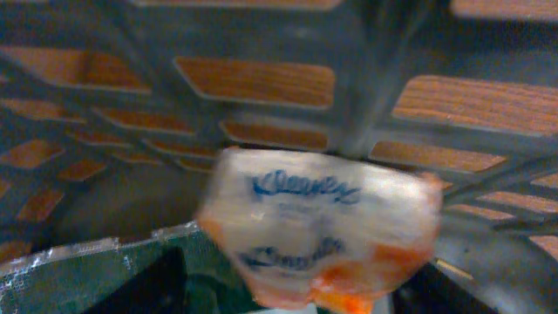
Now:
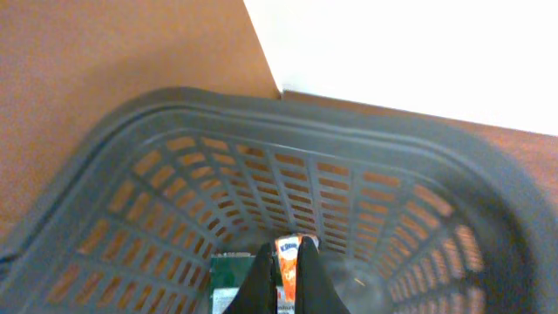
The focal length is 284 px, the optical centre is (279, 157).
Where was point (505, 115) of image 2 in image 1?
out of view
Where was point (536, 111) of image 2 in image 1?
out of view
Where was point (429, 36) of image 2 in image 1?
out of view
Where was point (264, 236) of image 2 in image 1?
[145, 178]
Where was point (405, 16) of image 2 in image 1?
out of view
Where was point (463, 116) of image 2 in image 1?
out of view
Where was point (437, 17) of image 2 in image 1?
out of view
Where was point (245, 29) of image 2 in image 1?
out of view
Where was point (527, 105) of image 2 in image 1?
out of view
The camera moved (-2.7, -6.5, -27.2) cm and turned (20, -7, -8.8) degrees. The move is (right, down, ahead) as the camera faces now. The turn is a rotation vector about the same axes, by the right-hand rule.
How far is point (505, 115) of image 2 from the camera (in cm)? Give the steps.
Same point in image 1: out of view, so can't triangulate
Depth by eye: about 44.5 cm
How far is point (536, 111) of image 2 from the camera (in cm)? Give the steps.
Same point in image 1: out of view, so can't triangulate
Depth by eye: about 41.7 cm
